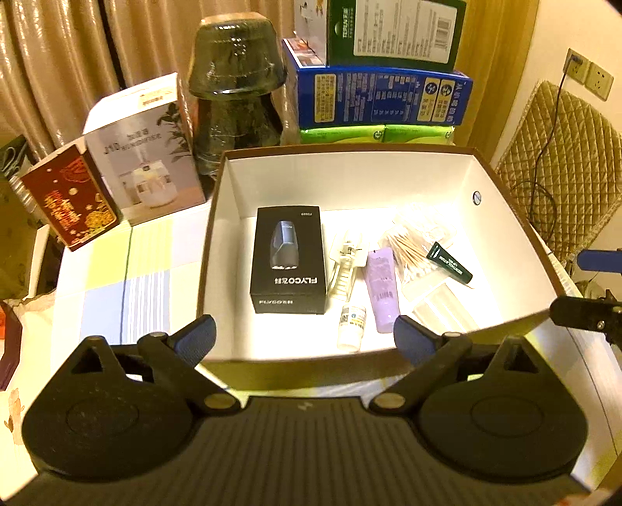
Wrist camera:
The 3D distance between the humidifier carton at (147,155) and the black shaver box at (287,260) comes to 9.3 inches.
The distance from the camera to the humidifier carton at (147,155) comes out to 13.1 inches.
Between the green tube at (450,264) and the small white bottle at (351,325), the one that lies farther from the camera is the green tube.
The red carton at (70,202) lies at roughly 12.4 inches from the camera.
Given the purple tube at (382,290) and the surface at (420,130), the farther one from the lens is the surface at (420,130).
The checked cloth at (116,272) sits 14.0 inches from the camera.
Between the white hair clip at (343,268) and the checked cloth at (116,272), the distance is 12.6 inches.
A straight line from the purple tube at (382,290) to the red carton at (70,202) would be 17.5 inches long.
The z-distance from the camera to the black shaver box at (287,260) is 12.4 inches.
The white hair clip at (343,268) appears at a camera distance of 13.8 inches.
